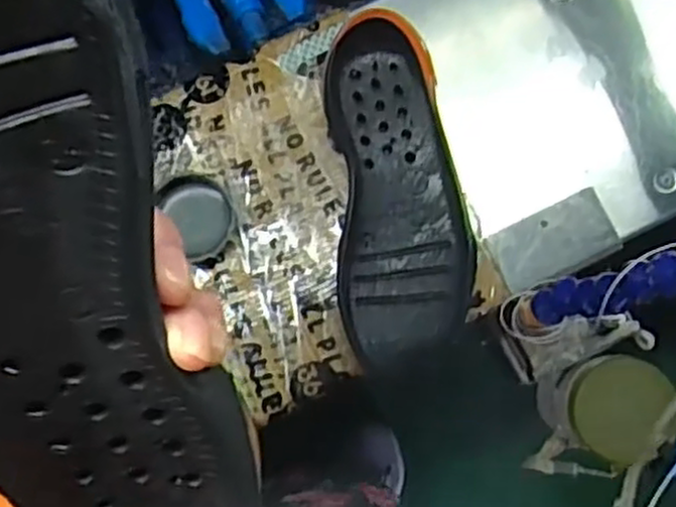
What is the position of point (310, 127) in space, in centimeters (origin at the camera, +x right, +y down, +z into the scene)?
(-2.0, -9.1, 56.1)

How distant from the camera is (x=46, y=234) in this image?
0.190 meters

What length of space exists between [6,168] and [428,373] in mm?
1204

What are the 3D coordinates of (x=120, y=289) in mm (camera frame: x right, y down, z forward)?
(-56, 9, 198)

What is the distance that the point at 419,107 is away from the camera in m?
0.539

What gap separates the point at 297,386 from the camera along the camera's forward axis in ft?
1.776

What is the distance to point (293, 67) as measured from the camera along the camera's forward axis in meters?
0.565

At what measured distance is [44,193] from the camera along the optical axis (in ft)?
0.604

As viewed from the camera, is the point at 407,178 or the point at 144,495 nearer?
the point at 144,495

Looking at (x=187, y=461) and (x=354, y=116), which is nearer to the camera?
(x=187, y=461)

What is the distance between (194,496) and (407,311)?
287 mm

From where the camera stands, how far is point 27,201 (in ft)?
0.604

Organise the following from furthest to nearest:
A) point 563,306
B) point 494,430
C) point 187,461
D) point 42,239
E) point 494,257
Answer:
point 494,430 > point 494,257 > point 563,306 > point 187,461 > point 42,239

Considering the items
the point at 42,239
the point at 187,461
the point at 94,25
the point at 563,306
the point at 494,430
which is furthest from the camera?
the point at 494,430

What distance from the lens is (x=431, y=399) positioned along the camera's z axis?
4.391ft

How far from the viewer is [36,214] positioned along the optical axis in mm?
186

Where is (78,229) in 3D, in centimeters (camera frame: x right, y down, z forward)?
(-6.4, -0.6, 19.0)

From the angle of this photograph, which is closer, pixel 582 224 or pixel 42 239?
pixel 42 239

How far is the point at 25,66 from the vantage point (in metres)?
0.167

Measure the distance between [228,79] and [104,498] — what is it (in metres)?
0.380

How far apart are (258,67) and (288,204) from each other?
10.3cm

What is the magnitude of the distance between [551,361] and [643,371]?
2.62 inches

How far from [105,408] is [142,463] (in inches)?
1.09
